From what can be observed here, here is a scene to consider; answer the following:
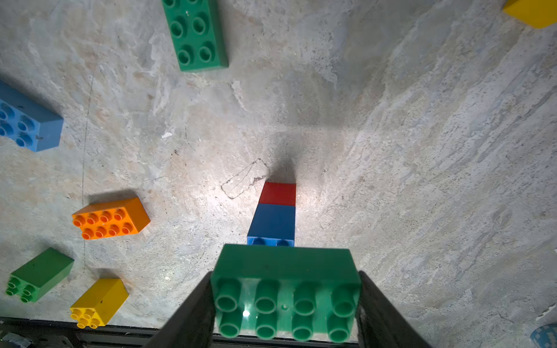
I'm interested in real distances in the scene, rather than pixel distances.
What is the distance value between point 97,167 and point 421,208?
0.337 meters

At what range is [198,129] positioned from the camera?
0.183 m

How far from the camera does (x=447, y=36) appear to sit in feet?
0.479

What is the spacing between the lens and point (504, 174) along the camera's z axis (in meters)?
0.182

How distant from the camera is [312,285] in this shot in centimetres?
8.1

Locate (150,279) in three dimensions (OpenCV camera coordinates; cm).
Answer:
(-17.9, 13.5, 26.3)

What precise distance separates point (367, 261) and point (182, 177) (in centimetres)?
22.5

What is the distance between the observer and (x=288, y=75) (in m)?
0.162

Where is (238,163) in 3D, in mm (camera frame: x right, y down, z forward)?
(-45, -7, 194)

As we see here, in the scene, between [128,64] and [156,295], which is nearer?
[128,64]

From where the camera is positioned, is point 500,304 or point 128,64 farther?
point 500,304

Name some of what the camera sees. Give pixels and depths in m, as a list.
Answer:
- green oblong brick (286, 268): 0.085 m

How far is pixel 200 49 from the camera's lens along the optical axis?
13.9 cm

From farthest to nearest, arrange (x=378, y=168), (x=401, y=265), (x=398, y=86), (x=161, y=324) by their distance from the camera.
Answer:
(x=161, y=324), (x=401, y=265), (x=378, y=168), (x=398, y=86)

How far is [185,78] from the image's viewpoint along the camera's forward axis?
0.167 meters

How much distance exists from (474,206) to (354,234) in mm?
120

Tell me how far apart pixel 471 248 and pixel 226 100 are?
0.964 feet

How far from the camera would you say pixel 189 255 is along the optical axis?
0.243m
